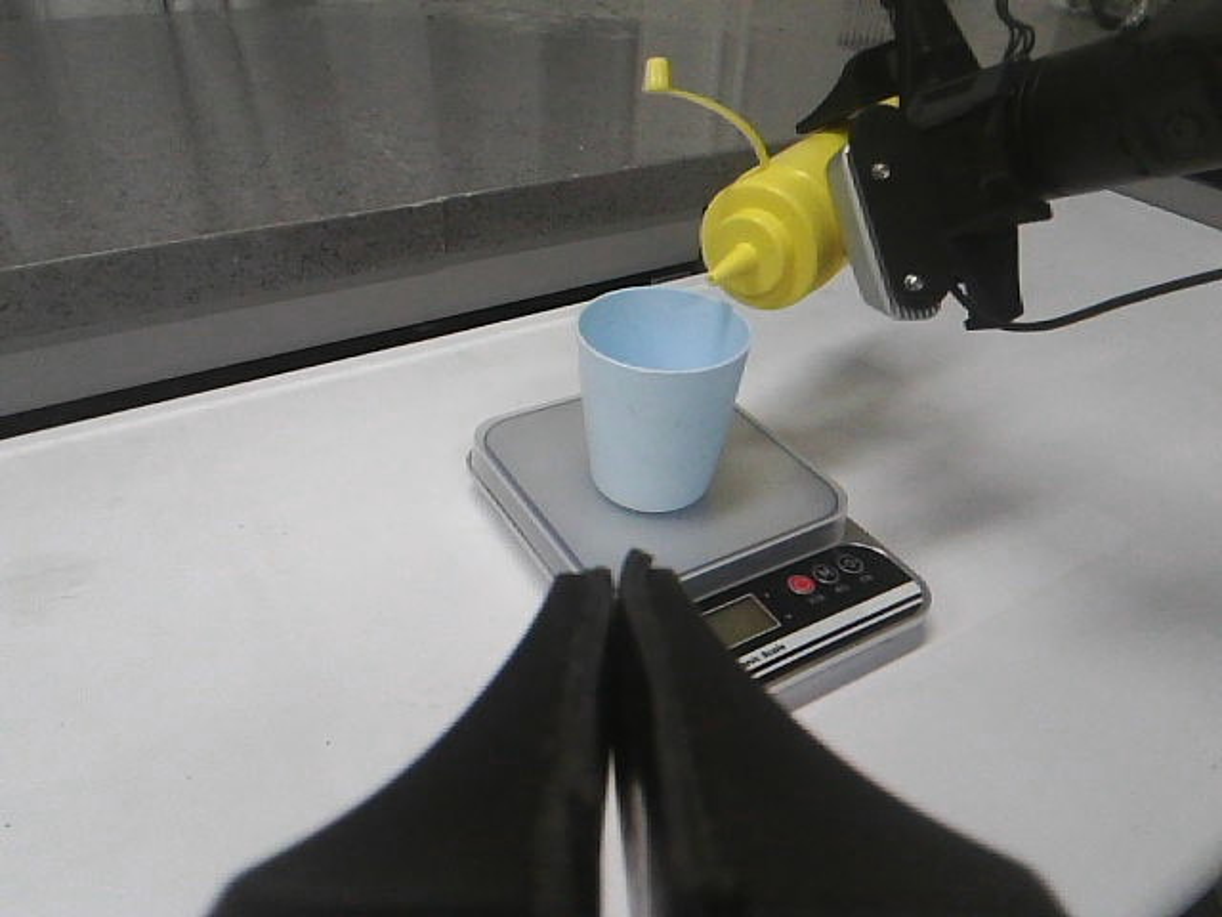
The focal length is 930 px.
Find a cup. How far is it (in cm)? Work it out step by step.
Pixel: (659, 348)
Edges: (664, 287), (664, 511)
Span in pixels = 511 − 287 = 224 px
Real span ≈ 10.2 cm
Depth = focal length × real span ÷ span in pixels = 930 × 10.2 ÷ 224 = 42.3 cm
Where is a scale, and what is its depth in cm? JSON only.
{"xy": [804, 597], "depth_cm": 40.9}
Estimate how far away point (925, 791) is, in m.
0.355
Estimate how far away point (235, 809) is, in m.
0.337
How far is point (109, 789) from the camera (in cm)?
34.1
